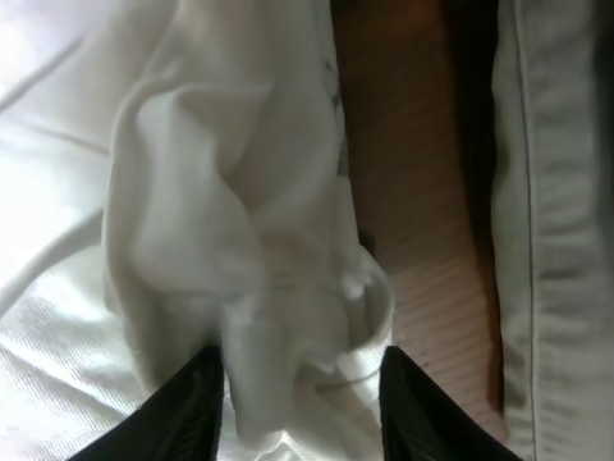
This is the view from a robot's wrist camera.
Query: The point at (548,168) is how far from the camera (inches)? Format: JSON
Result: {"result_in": 3.4}
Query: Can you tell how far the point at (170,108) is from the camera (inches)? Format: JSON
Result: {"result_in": 3.6}
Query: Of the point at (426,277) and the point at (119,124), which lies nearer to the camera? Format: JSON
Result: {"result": "point at (119,124)"}
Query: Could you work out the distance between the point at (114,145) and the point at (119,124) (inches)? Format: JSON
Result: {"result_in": 0.2}
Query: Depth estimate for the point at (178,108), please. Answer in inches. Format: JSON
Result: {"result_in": 3.6}
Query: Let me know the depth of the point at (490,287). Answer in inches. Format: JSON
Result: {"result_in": 4.9}
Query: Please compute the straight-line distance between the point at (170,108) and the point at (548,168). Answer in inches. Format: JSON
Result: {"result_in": 3.2}
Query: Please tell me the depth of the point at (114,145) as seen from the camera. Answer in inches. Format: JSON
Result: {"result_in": 3.7}
